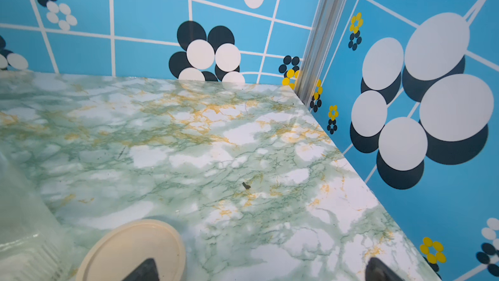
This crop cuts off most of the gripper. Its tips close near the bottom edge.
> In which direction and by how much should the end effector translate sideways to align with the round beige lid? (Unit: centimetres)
10 left
